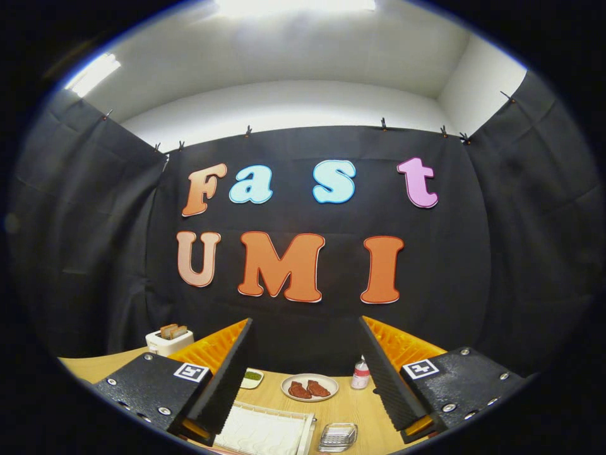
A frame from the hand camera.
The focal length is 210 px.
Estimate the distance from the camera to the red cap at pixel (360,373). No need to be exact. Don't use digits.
nineteen inches
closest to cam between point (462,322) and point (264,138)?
point (462,322)
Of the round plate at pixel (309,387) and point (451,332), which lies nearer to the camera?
the round plate at pixel (309,387)
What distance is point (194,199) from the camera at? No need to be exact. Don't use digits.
thirty-eight inches
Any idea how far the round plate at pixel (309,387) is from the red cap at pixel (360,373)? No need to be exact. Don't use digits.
seven inches
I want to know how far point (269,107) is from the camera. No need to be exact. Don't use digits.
forty-five inches
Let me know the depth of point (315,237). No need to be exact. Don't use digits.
thirty-one inches
